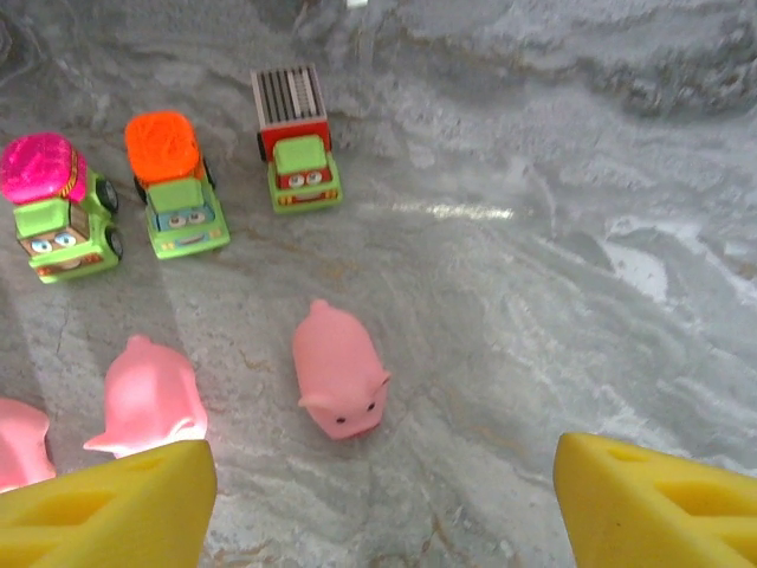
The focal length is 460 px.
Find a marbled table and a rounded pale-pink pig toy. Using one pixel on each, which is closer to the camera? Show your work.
Marbled table: at (532, 237), depth ≈ 20.7 cm
Rounded pale-pink pig toy: at (341, 381), depth ≈ 15.7 cm
Compare the depths: 15.7 < 20.7
Closer to the camera: rounded pale-pink pig toy
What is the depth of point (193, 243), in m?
0.19
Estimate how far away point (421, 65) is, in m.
0.23
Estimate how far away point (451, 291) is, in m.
0.20
